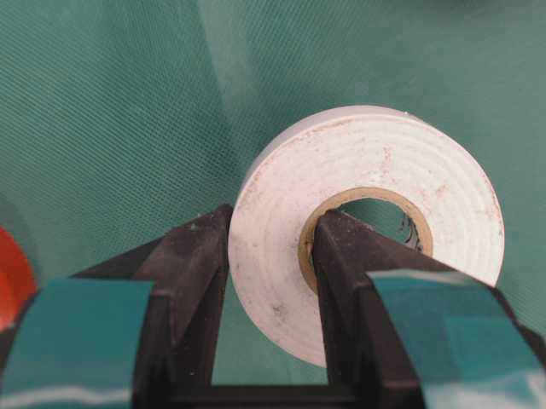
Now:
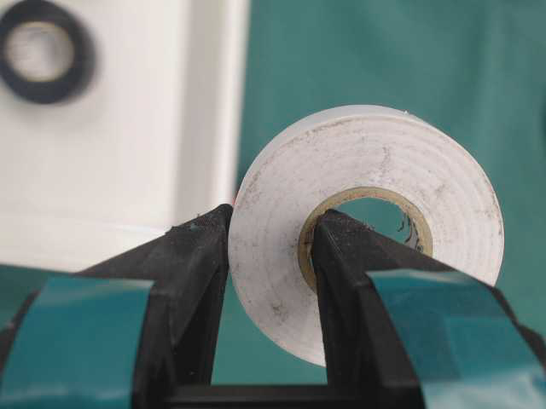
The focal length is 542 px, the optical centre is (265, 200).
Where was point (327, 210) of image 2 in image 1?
moved
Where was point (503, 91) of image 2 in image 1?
out of view
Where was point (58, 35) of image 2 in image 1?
out of view
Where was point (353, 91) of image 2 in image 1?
out of view
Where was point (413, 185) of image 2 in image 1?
moved
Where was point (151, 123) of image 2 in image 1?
out of view
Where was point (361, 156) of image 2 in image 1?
moved
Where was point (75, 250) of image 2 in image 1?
out of view
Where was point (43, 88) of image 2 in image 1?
out of view
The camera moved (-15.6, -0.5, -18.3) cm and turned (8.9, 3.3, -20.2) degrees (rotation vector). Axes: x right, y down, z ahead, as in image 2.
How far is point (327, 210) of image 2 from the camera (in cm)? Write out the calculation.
Same point in image 1: it moved, so can't triangulate
Depth by eye ≈ 14.3 cm
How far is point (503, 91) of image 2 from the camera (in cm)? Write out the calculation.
Same point in image 1: out of view, so can't triangulate
Depth by eye ≈ 36.8 cm
